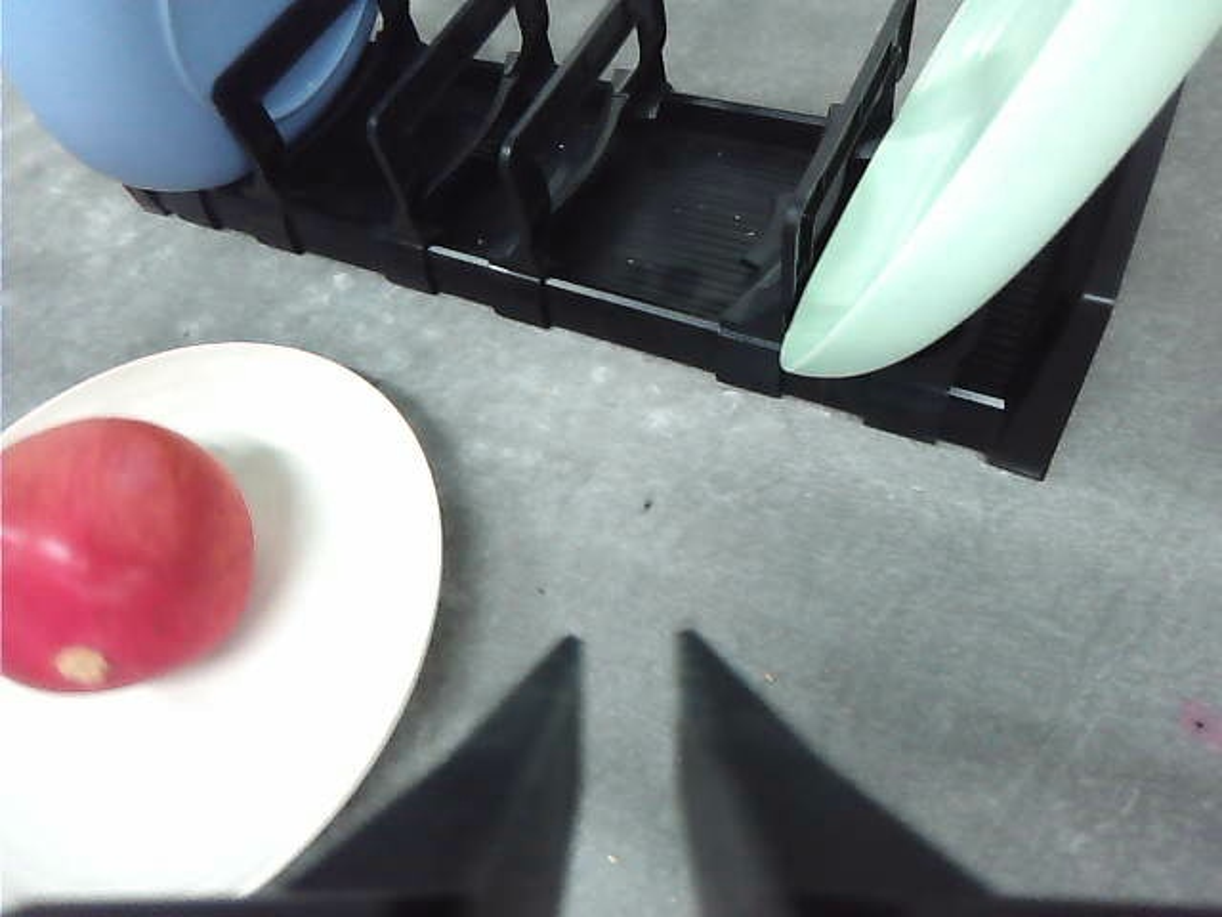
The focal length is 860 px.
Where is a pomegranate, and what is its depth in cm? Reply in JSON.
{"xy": [125, 524], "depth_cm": 22.1}
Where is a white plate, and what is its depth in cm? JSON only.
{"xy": [184, 784], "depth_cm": 25.4}
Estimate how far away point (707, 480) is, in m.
0.278
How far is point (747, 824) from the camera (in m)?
0.077
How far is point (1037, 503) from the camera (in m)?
0.254
